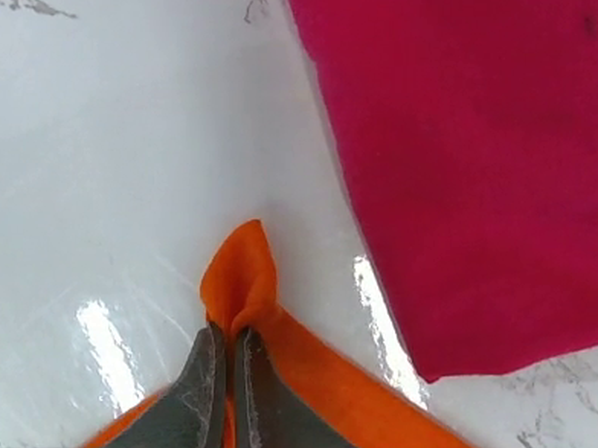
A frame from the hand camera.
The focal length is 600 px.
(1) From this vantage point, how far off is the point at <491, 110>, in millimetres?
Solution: It's about 125 millimetres away.
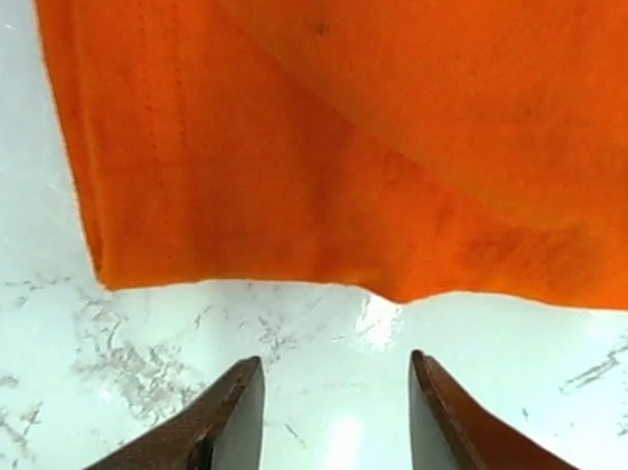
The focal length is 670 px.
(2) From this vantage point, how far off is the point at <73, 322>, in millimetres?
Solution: It's about 173 millimetres away.
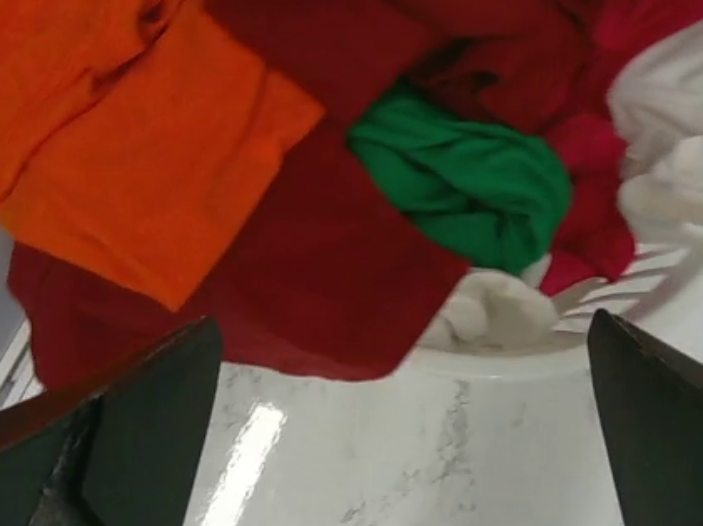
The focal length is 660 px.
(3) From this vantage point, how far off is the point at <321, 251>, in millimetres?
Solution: It's about 304 millimetres away.
